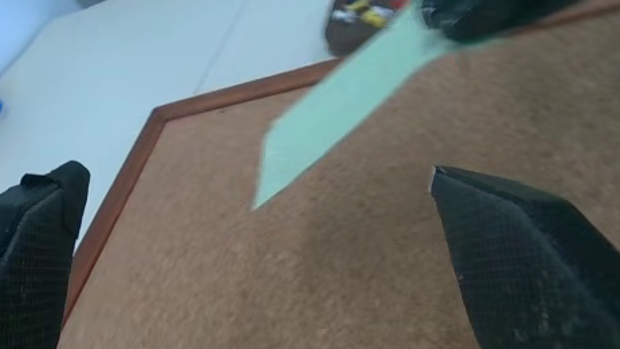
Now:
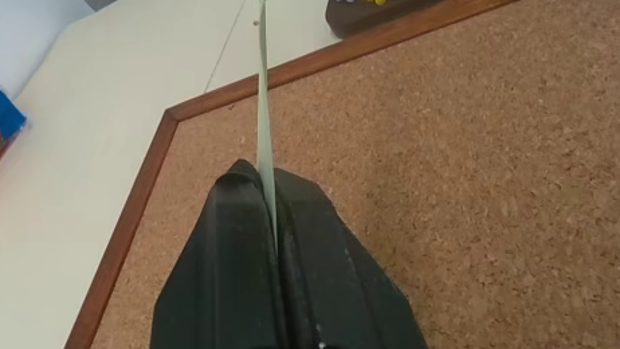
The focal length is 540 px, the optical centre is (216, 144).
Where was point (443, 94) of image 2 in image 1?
[437, 116]
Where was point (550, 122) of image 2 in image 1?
[540, 150]
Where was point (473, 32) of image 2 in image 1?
[468, 61]
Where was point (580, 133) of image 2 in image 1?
[569, 162]
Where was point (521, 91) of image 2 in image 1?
[513, 119]
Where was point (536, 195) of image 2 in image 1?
hidden
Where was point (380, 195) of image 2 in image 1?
[371, 205]
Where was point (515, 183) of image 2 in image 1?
hidden
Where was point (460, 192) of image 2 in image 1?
hidden
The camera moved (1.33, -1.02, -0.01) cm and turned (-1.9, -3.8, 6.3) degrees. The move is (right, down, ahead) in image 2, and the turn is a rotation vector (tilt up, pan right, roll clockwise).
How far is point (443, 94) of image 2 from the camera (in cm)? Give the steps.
Same point in image 1: (437, 116)
Lens distortion: small
Corrected for the turn = (437, 116) rotated by (1.9, 3.8, -6.3) degrees = (475, 70)
Shift in x = 475 − 443 = 32 px
Pixels from centre = 475 − 216 = 259 px
Depth = (focal length × move right − pixels from centre × move ahead) ÷ shift = (540 × 1.33 − 259 × (-0.01)) ÷ 32 = (718.2 − (-2.59)) ÷ 32 = 720.79 ÷ 32 = 22.5 cm
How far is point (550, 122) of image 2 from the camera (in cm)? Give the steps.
Same point in image 1: (540, 150)
Lens distortion: small
Corrected for the turn = (540, 150) rotated by (1.9, 3.8, -6.3) degrees = (589, 93)
Shift in x = 589 − 550 = 39 px
Pixels from centre = 589 − 216 = 373 px
Depth = (focal length × move right − pixels from centre × move ahead) ÷ shift = (540 × 1.33 − 373 × (-0.01)) ÷ 39 = (718.2 − (-3.73)) ÷ 39 = 721.93 ÷ 39 = 18.5 cm
